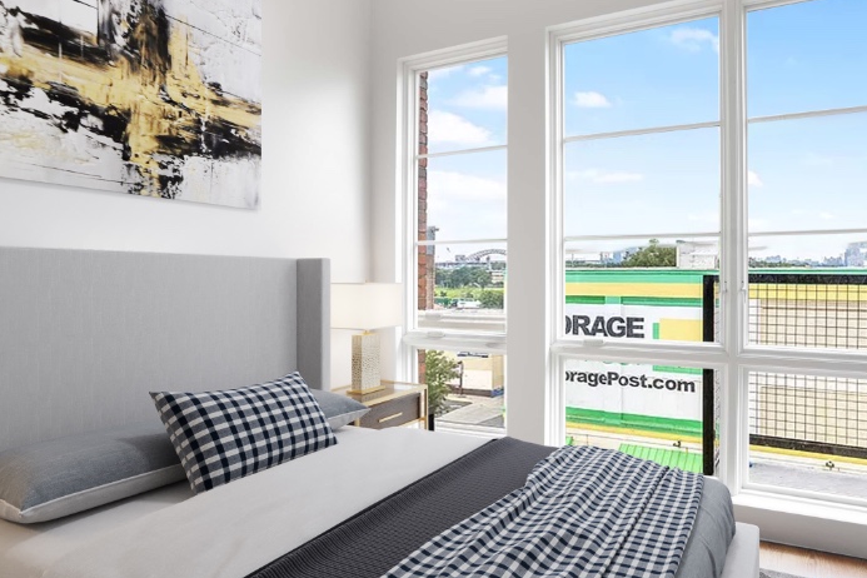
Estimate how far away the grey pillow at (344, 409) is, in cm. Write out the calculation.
Endpoints: (320, 408), (369, 409)
True span ≈ 20.3 cm
Span in pixels = √((369 - 320)² + (409 - 408)²) = 49 px
Focal length ≈ 620 px
Distance from the camera = focal length · true span / span in pixels = 620 · 20.3 / 49 = 256.9 cm
